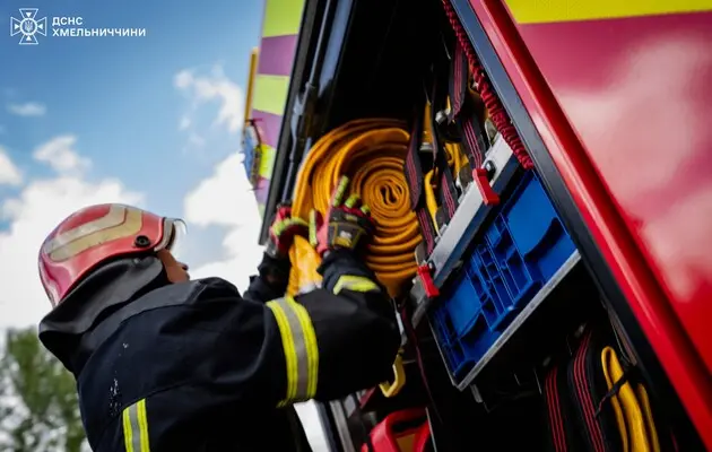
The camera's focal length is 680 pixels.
| deeper of the firefighter's protective glove located at 341,223 and the blue plastic crate | The firefighter's protective glove |
| depth at the surface at 383,251 | 1502 millimeters |
| 3D dist the blue plastic crate located at 500,274 to the metal panel located at 462,227 | 110 millimeters |
| Euclidean distance the red and white helmet located at 100,243 to the firefighter's protective glove located at 341,223 | 496 millimeters |
| the metal panel located at 462,227 observed depth | 1198 millimeters |
| excess range of the red and white helmet located at 100,243 relative to the surface at 669,101 | 665 millimeters |
